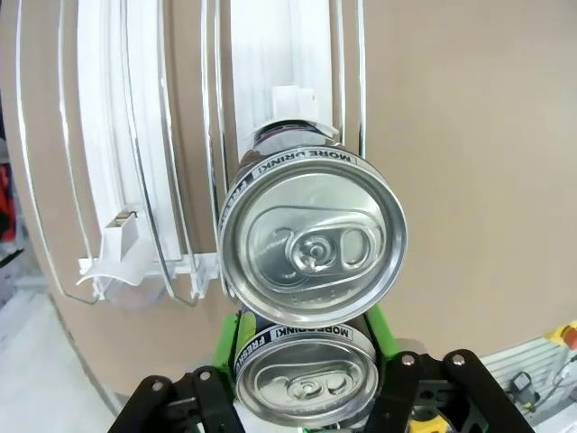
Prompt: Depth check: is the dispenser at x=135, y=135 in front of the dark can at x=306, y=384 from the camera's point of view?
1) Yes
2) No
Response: 2)

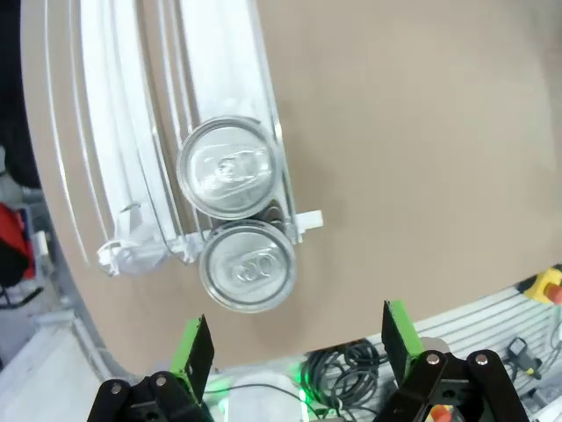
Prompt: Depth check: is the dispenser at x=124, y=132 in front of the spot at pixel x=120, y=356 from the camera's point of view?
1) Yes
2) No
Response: 1)

